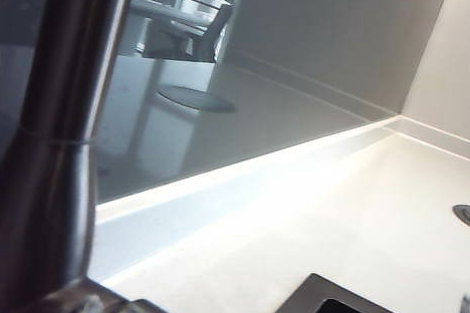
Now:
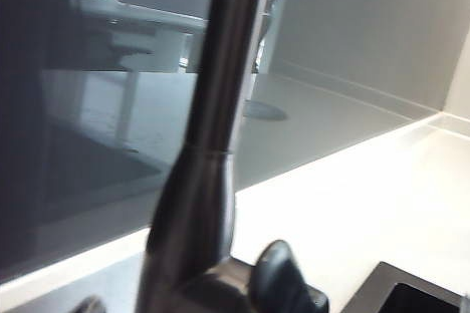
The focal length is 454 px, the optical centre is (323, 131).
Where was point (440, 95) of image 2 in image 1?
[399, 98]
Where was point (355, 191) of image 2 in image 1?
[297, 192]
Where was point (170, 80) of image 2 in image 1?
hidden
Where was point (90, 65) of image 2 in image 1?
out of view
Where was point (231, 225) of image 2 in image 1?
[85, 237]
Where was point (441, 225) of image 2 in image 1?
[385, 233]
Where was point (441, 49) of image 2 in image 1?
[402, 50]
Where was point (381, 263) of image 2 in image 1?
[312, 275]
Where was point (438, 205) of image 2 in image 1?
[385, 211]
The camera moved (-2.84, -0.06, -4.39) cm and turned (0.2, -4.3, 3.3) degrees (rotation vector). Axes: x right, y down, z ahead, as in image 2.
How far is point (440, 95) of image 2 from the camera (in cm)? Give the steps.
In image 1: (399, 98)
Lens distortion: small
With the camera's turn undone = (399, 98) rotated by (-0.2, 4.3, -3.3) degrees = (432, 94)
Disparity in x = 432 - 440 = -8 px, too small to triangulate
Estimated depth: about 122.5 cm
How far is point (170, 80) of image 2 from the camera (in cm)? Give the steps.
In image 1: hidden, so can't triangulate
Estimated depth: about 30.5 cm
